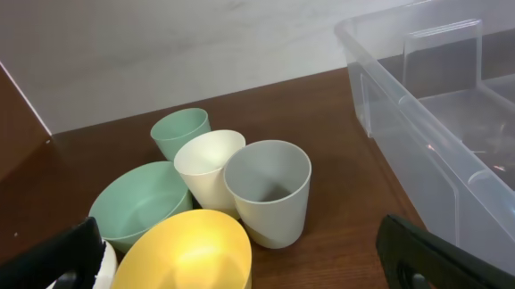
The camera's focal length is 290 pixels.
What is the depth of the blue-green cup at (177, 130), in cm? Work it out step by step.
Physical span ≈ 7.7 cm
Edges: (158, 146), (203, 110)
Span in the image = √((203 - 158)² + (146 - 110)²) = 58 px
Depth = focal length × physical span / span in the image = 290 × 7.7 / 58 = 38.5 cm
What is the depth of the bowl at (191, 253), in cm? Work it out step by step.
Physical span ≈ 10.8 cm
Edges: (131, 249), (250, 249)
Span in the image = 250 - 131 = 119 px
Depth = focal length × physical span / span in the image = 290 × 10.8 / 119 = 26.3 cm
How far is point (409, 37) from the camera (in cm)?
38.6
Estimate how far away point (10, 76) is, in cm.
63.8
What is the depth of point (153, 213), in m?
0.364
